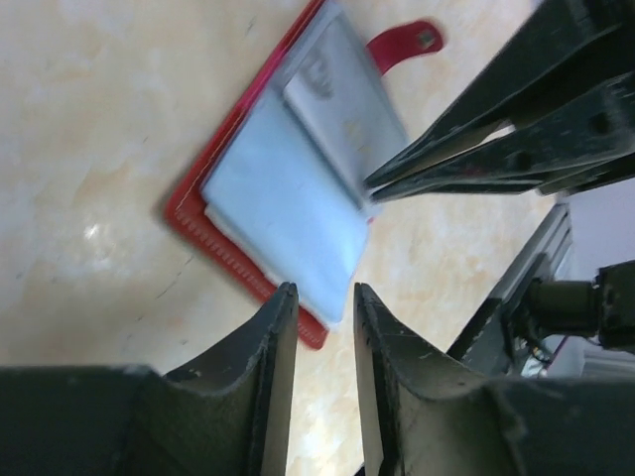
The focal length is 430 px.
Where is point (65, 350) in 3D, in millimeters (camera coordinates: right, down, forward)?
(-73, 33, 124)

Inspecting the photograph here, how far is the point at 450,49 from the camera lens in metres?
0.357

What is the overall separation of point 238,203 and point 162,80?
5.1 cm

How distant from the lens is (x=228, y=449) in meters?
0.055

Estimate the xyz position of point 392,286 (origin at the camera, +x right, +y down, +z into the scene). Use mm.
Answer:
(47, 30, 267)

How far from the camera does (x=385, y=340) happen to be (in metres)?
0.093

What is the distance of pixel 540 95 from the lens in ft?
0.492

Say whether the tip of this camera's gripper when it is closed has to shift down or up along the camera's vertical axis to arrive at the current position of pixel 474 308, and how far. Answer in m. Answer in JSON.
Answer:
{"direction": "down", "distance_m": 0.043}

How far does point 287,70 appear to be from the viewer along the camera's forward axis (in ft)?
0.609

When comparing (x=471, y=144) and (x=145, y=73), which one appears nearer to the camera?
(x=145, y=73)

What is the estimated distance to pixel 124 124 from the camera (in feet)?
0.459

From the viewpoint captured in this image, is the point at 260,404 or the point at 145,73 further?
the point at 145,73

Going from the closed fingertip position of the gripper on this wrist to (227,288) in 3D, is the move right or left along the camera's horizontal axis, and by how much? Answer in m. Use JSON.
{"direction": "left", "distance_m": 0.038}

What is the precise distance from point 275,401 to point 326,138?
0.458ft

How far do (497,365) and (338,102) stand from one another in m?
0.318

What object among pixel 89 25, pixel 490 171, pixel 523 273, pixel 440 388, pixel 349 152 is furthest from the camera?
pixel 523 273

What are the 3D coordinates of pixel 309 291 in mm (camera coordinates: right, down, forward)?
(-4, 24, 193)

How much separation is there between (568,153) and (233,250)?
0.409 feet

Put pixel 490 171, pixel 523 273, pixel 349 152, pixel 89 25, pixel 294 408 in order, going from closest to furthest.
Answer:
1. pixel 89 25
2. pixel 490 171
3. pixel 294 408
4. pixel 349 152
5. pixel 523 273

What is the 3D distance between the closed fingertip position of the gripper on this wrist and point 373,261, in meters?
0.107

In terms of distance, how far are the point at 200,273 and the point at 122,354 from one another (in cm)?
3.8

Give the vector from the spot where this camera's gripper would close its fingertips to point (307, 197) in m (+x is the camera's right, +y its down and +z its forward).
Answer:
(-0.007, -0.038, 0.046)

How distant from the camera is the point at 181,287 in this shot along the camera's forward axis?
0.504 ft

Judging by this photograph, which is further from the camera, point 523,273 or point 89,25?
point 523,273

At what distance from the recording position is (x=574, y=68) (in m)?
0.136

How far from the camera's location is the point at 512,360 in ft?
1.417

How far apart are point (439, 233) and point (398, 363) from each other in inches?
10.19
